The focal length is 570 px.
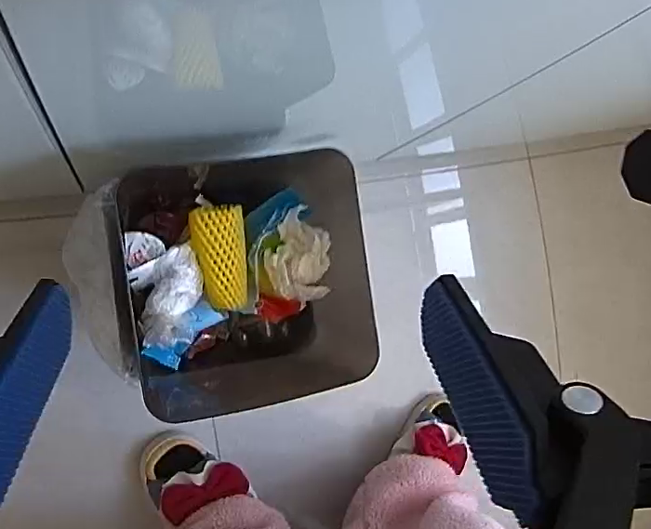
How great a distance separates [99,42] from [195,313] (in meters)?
0.306

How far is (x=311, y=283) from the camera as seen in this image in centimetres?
52.4

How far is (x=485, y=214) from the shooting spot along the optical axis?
2.917ft

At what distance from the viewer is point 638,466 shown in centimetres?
6.7

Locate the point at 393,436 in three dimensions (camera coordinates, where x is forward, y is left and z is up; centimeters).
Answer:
(83.3, -10.6, -26.1)

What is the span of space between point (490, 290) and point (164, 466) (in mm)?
548

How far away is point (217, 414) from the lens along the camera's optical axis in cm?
42.2

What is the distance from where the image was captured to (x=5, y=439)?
0.265 feet

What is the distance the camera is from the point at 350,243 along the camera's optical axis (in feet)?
1.572

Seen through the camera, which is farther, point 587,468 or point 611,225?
point 611,225

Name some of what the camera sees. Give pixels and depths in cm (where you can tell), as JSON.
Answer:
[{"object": "clear plastic bag", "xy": [173, 297]}, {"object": "crumpled white tissue", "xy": [303, 265], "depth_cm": 50.9}, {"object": "dark square trash bin", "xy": [348, 358], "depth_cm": 49.7}, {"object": "yellow foam net", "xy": [219, 256]}]

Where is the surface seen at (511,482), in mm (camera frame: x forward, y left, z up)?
(78, -28, -33)

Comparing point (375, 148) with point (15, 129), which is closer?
point (15, 129)

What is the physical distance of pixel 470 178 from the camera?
0.879 m

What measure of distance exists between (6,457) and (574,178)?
1.030 m

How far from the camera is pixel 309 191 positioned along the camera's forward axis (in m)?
0.512

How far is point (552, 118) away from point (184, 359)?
1.758ft
